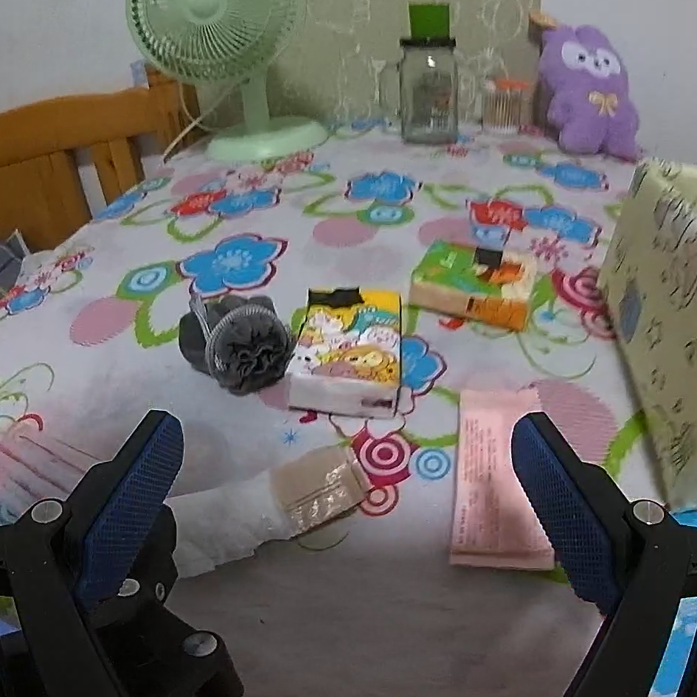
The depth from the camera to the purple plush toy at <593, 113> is 49.9 cm.
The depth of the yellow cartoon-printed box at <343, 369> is 20.1 cm.
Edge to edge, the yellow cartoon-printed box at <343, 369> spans 5.0 cm.
